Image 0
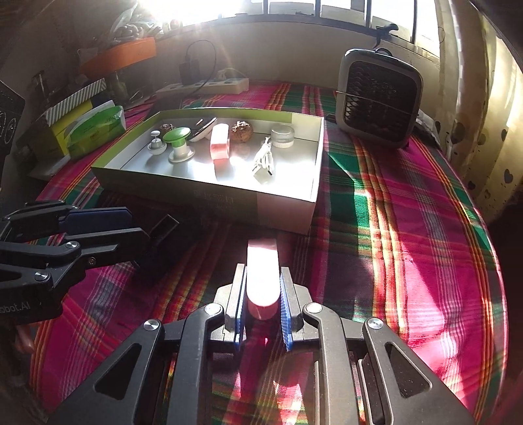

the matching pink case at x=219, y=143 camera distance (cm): 19
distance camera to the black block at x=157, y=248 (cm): 12
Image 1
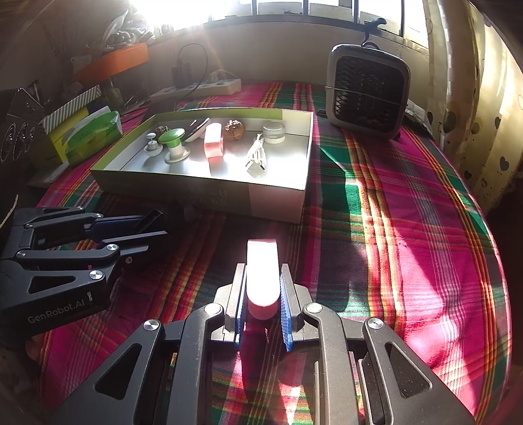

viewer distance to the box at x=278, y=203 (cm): 14
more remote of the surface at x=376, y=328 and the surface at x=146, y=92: surface at x=146, y=92
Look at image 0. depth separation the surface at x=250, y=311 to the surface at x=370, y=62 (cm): 6
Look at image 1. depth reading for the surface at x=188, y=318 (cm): 7
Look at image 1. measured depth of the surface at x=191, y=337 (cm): 6
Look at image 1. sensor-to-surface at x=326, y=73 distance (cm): 43
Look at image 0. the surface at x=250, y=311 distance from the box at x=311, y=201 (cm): 7
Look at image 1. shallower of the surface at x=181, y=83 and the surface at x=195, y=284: surface at x=195, y=284
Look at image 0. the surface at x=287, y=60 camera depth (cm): 43
